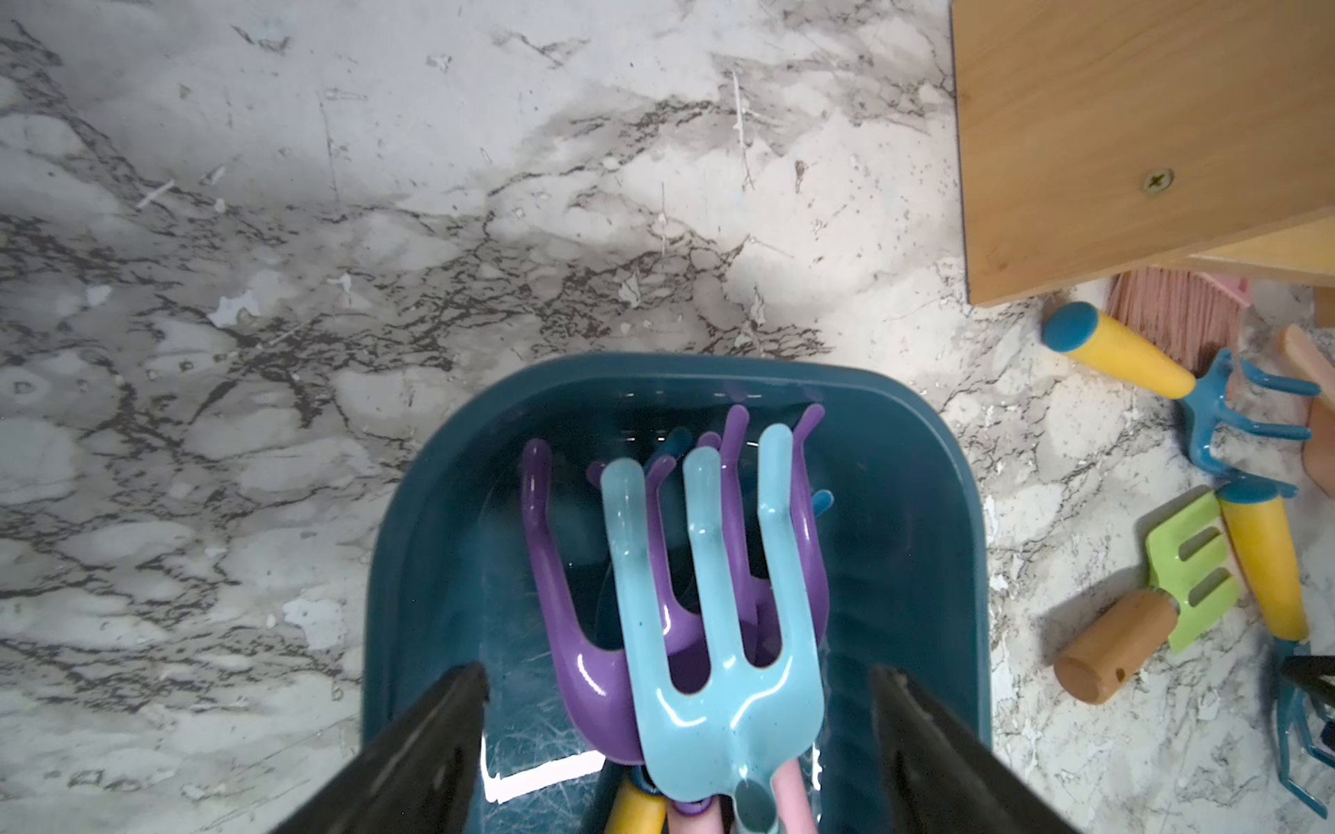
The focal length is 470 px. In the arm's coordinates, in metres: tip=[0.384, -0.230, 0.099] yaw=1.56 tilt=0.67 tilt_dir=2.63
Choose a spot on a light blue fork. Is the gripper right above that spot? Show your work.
Light blue fork: at (712, 650)
Where the gripper would land: (633, 641)
Error right in the image ≈ 0.021 m
Error up in the image ≈ -0.003 m
Image right, in the arm's axes = (cos(yaw), sin(yaw)) = (cos(1.56), sin(1.56)) = (0.011, 1.000)
Image up, in the arm's axes = (-sin(yaw), cos(yaw)) = (-1.000, 0.011)
Move = error right · image right + error up · image up = 0.021 · (0.011, 1.000) + (-0.003) · (-1.000, 0.011) = (0.003, 0.021) m
Goal = tip + move = (0.384, -0.230) + (0.003, 0.021) = (0.387, -0.209) m
Length of the move = √(0.003² + 0.021²) = 0.021 m
Lined up (within 0.02 m)? 0.021 ≥ 0.02, so no
